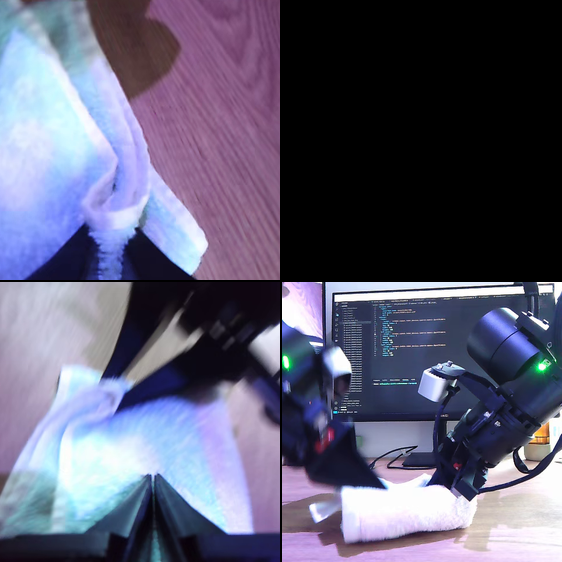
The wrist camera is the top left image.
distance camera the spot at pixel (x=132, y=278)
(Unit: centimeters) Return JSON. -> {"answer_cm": 9.4}
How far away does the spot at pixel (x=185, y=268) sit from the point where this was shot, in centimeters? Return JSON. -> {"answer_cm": 14.2}
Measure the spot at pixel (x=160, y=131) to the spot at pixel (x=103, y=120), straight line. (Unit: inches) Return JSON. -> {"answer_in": 1.2}
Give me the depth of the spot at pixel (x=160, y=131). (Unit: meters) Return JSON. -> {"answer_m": 0.173}
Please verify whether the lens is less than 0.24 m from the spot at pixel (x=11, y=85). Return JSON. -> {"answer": true}
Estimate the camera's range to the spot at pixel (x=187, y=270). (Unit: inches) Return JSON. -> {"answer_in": 5.6}
